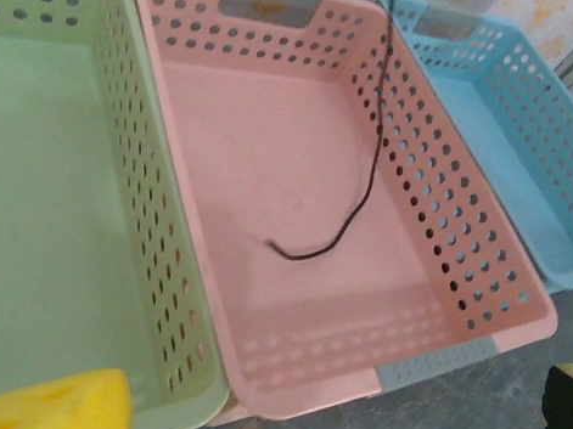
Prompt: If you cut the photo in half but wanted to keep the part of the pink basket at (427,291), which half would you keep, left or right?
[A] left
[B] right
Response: [B]

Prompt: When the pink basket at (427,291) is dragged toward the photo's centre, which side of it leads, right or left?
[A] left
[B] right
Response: [A]

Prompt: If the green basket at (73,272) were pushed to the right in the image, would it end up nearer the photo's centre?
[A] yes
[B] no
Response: [A]

